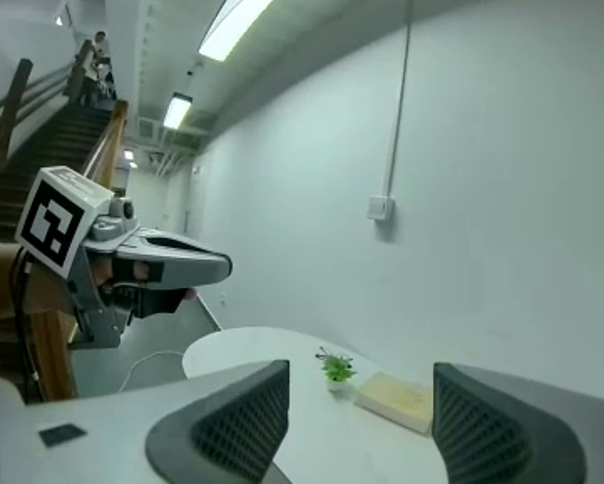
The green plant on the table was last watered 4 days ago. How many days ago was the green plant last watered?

The green plant was last watered 4 days ago.

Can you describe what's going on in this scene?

A white table with a rounded edge stands beside a plain pale wall, holding a little green plant and a flat yellowish block-shaped object. On the left, a hand is holding a grey gripper device with a black-and-white marker on it, and a staircase rises behind it. Two dark, textured gripper fingers reach in from the bottom of the view.

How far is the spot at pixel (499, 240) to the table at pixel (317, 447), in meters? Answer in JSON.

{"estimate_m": 0.708}

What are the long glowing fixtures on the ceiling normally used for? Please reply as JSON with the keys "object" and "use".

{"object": "ceiling light", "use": "lighting up an indoor space"}

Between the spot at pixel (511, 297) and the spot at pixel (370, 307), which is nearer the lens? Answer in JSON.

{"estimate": "spot at pixel (511, 297)"}

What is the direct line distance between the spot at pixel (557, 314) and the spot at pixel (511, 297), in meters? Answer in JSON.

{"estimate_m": 0.131}

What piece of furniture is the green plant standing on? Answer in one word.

Table

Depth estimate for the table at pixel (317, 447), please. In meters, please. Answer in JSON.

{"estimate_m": 0.492}

